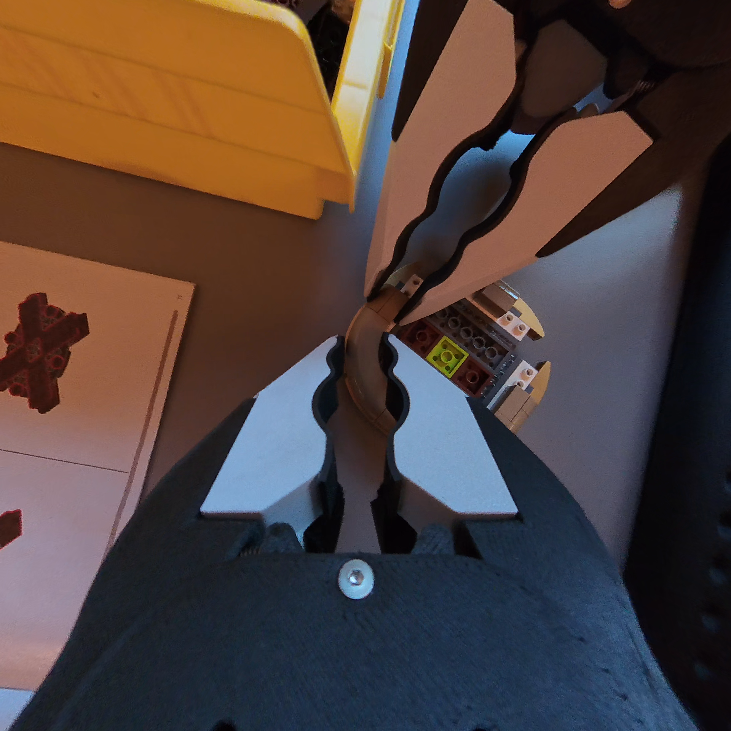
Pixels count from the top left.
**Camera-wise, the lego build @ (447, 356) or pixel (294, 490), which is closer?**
Closer: pixel (294, 490)

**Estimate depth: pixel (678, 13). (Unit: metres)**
Maybe 0.07 metres.

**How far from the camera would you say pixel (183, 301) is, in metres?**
Close to 0.16 metres.

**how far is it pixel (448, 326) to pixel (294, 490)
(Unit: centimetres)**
Close to 12 centimetres.

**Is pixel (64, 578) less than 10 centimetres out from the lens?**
no

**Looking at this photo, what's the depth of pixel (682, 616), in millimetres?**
147 millimetres from the camera.

